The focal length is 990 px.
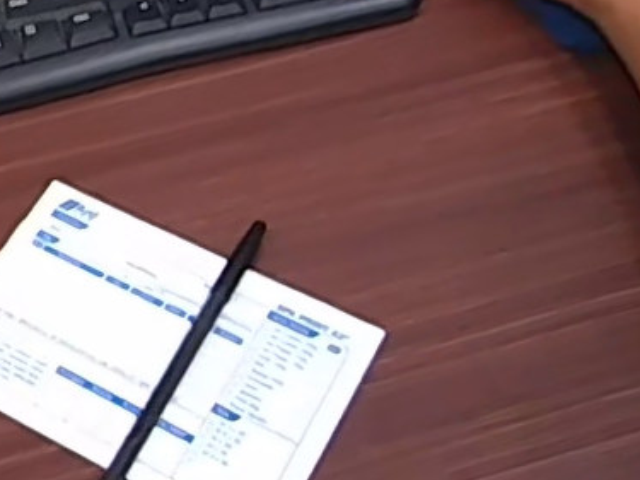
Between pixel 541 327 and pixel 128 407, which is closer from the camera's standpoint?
pixel 128 407

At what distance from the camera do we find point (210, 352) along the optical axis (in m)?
0.405

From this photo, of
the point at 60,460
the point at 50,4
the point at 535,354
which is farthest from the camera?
the point at 50,4

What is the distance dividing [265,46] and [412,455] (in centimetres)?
21.1

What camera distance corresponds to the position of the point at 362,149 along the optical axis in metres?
0.465

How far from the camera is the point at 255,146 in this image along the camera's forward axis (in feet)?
1.502

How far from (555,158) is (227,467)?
21.5cm

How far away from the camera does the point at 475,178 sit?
0.471m

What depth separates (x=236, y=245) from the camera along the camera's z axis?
16.94 inches

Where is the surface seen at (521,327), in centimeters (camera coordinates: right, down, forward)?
(8.2, 3.7, 43.3)

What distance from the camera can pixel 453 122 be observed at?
487 millimetres

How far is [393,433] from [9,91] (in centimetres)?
23.6

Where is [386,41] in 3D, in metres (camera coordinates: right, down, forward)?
(0.030, -0.096, 0.511)

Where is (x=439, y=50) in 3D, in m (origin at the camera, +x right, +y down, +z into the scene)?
(0.055, -0.092, 0.514)

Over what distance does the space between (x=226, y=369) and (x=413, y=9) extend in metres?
0.219

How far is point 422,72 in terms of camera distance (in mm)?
505

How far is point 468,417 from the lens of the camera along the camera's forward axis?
0.405 meters

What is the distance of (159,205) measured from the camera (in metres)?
0.441

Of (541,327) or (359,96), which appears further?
(359,96)

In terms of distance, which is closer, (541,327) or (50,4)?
(541,327)

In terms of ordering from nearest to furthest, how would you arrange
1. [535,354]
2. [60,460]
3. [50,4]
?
[60,460] < [535,354] < [50,4]

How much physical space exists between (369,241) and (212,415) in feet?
0.350

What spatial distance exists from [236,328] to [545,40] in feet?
0.722
